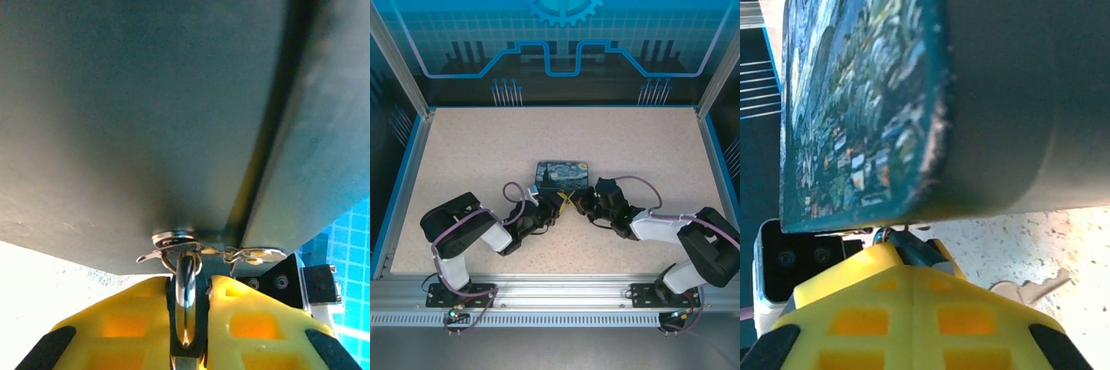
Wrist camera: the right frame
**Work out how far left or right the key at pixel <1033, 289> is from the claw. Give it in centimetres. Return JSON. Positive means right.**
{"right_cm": 6.1}

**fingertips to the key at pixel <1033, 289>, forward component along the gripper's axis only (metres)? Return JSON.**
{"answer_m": 0.063}

